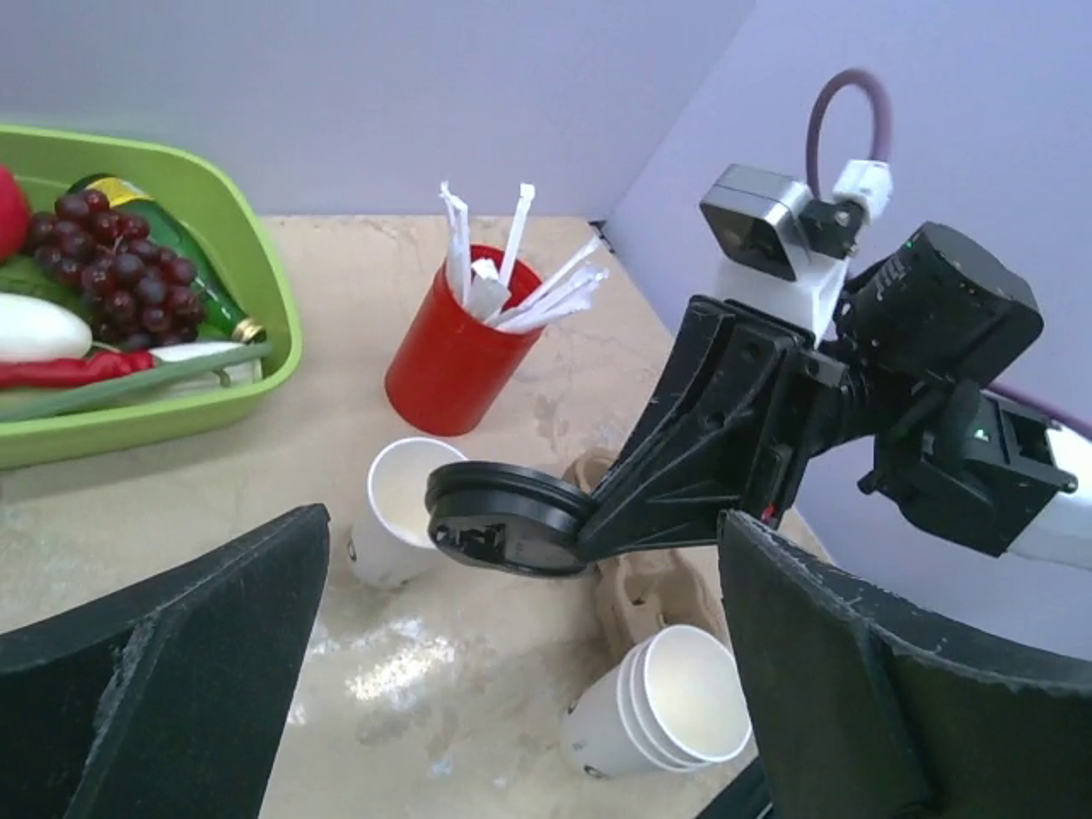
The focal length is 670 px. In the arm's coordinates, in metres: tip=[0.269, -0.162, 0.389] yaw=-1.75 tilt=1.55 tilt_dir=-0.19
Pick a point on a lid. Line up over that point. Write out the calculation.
Lid: at (502, 521)
Spot straight below the gripper: (260, 815)
Offset right in the picture ≈ 0.040 m
Offset up in the picture ≈ 0.071 m
Picture right, in the arm's axes = (cos(yaw), sin(yaw)) = (cos(-1.75), sin(-1.75)) = (-0.178, -0.984)
Picture up, in the arm's axes = (-sin(yaw), cos(yaw)) = (0.984, -0.178)
Move = offset right × picture right + offset up × picture up = 0.040 × (-0.178, -0.984) + 0.071 × (0.984, -0.178) = (0.063, -0.052) m
Target = tip + move = (0.269, -0.162) + (0.063, -0.052) = (0.332, -0.214) m
Length of the move = √(0.063² + (-0.052)²) = 0.082 m
Already lined up (within 0.02 m)? 0.082 ≥ 0.02, so no
